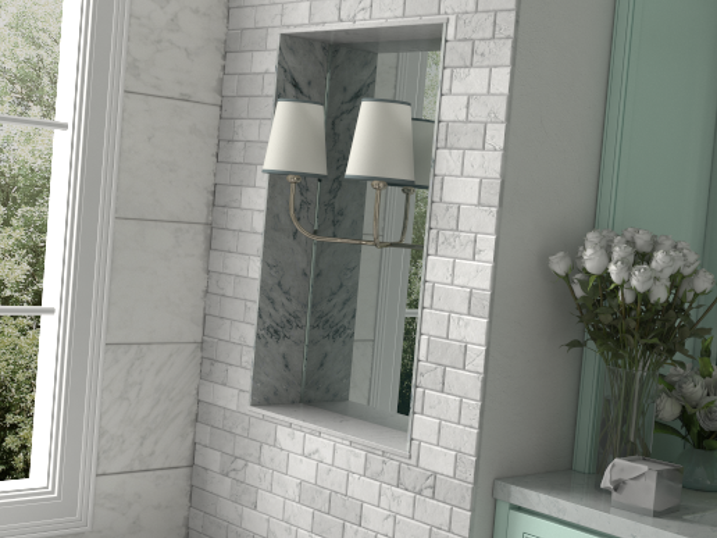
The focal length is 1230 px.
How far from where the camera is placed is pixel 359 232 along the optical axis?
359 centimetres

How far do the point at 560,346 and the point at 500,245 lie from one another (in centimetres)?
36

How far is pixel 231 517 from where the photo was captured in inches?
146

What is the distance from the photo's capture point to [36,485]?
359cm

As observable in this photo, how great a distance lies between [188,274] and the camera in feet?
12.5

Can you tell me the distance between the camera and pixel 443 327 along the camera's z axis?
3042 mm

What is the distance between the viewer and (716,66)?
3.33 metres

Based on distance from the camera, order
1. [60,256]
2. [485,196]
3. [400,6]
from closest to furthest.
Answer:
[485,196], [400,6], [60,256]

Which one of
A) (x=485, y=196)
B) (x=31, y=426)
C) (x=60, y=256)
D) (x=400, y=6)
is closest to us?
(x=485, y=196)

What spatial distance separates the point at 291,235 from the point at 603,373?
107 centimetres

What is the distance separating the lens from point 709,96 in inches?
131

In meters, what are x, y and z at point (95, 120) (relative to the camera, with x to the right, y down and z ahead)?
(-0.74, -0.42, 3.57)

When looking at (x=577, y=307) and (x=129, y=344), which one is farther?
(x=129, y=344)

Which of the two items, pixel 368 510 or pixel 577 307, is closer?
pixel 577 307

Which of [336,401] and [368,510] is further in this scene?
[336,401]

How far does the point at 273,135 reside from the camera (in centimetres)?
343

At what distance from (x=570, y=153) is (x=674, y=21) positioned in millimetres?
489

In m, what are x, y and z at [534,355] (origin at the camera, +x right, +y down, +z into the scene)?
(0.44, 0.22, 3.05)

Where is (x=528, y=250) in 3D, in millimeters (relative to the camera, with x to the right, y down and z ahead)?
(417, -44, 2996)

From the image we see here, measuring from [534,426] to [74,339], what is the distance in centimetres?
136

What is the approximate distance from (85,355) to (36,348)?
5664mm

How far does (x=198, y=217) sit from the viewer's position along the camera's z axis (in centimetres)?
381

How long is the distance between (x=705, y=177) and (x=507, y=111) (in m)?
0.76
